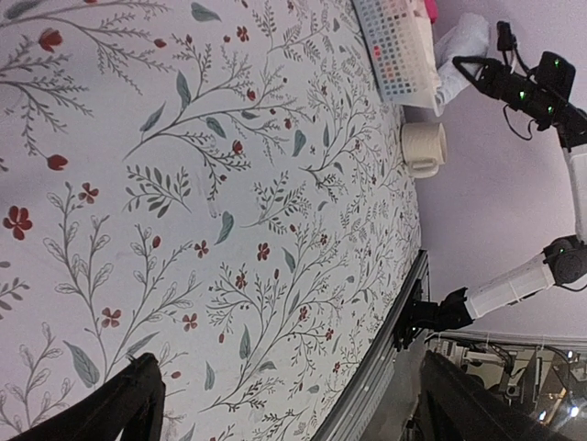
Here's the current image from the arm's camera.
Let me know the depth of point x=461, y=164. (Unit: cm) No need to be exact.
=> approximately 67 cm
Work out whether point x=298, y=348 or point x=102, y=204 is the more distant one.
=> point x=298, y=348
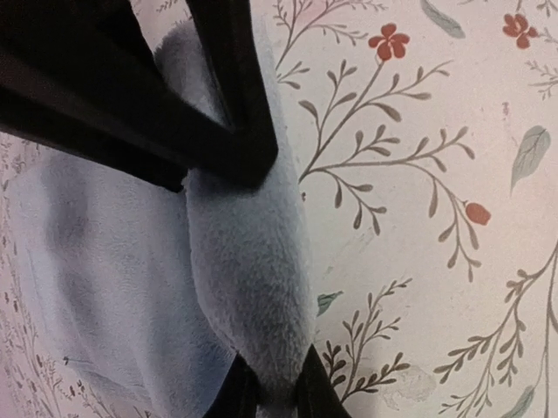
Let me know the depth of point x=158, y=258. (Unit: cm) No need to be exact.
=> approximately 13 cm
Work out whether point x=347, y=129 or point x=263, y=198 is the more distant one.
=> point x=347, y=129
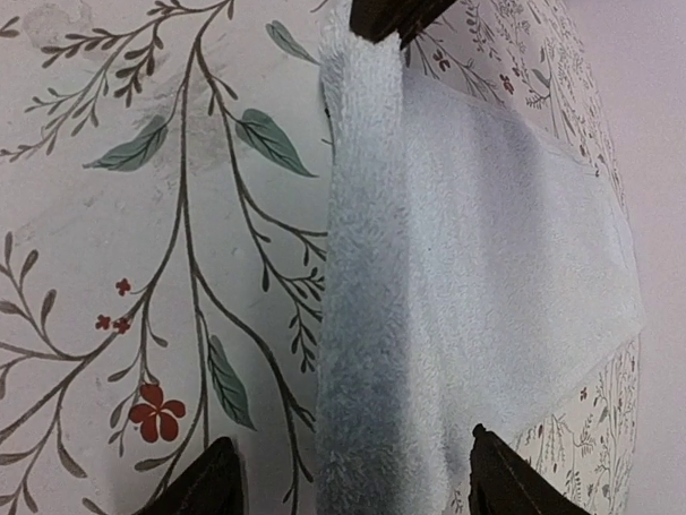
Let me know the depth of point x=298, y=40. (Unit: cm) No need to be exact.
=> approximately 13 cm
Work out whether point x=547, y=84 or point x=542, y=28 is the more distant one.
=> point x=542, y=28
